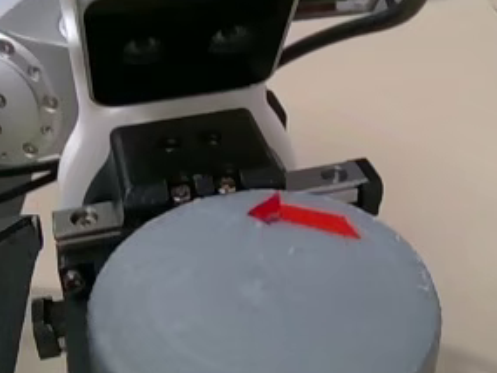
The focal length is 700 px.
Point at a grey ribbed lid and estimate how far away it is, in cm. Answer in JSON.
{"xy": [264, 354], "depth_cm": 8.2}
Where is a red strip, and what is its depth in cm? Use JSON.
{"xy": [272, 211], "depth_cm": 10.4}
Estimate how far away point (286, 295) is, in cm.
8.9
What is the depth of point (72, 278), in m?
0.149
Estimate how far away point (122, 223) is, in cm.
14.9
